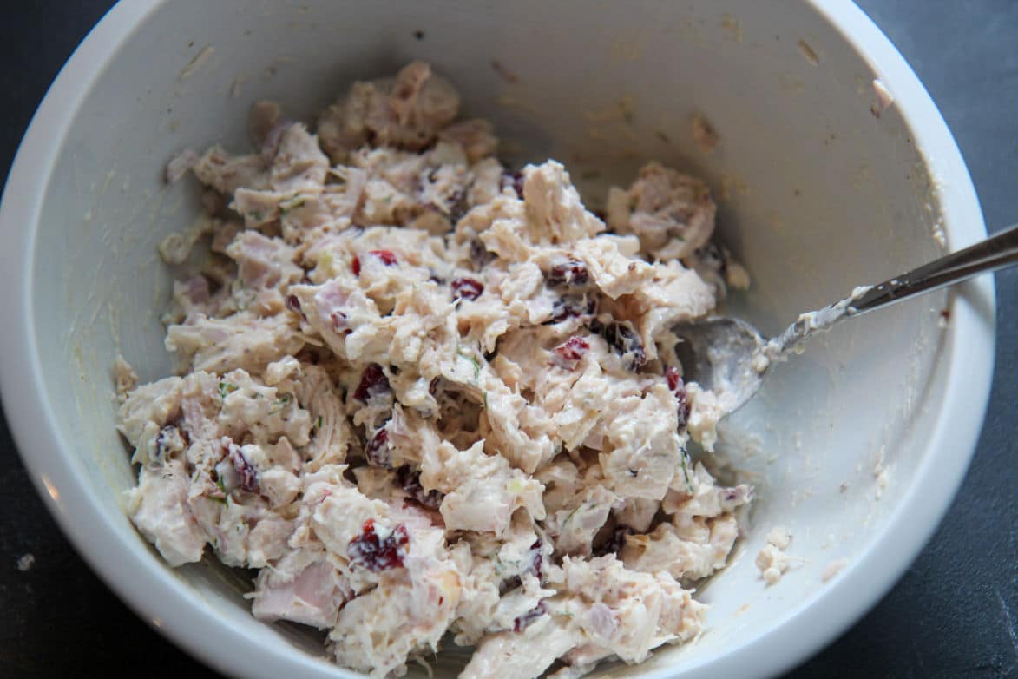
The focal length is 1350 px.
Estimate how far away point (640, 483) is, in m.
0.39
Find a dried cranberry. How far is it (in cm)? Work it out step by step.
Location: (377, 548)
Edge pixels: (346, 553), (408, 543)
Apparent size = sqrt((408 - 346)^2 + (553 - 543)^2) = 63 px
Actual size ≈ 1.7 cm
Distance from the camera = focal length * actual size / apparent size = 1350 * 1.7 / 63 = 36.4 cm
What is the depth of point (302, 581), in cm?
37.2
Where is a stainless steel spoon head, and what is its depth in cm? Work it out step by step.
Location: (723, 358)
Edge pixels: (680, 323), (758, 388)
Apparent size = sqrt((758 - 680)^2 + (388 - 323)^2) = 102 px
Actual size ≈ 3.1 cm
Distance from the camera = focal length * actual size / apparent size = 1350 * 3.1 / 102 = 41.0 cm
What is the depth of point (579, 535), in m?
0.39
